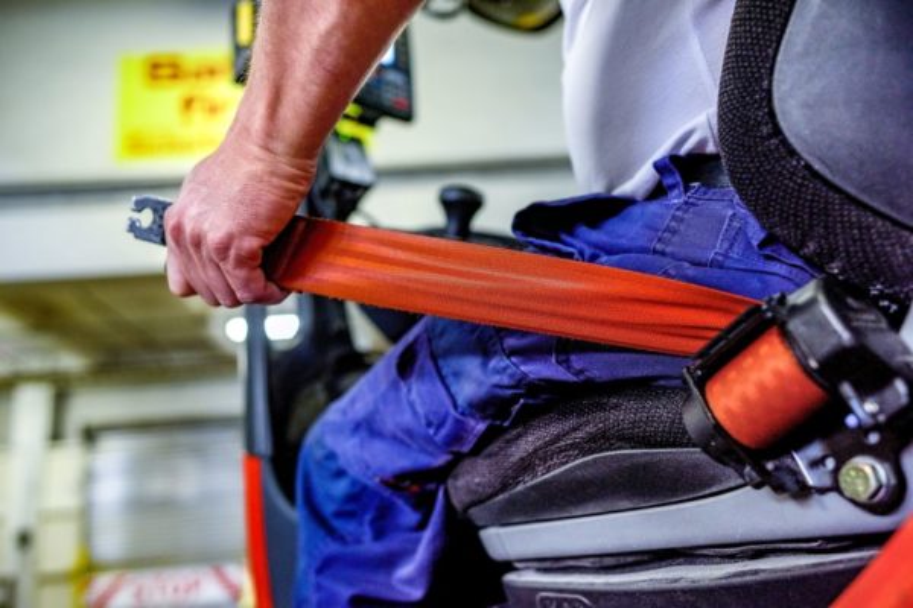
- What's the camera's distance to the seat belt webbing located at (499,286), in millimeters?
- Around 1051 millimeters.
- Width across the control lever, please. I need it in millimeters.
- I'd say 43 millimeters.
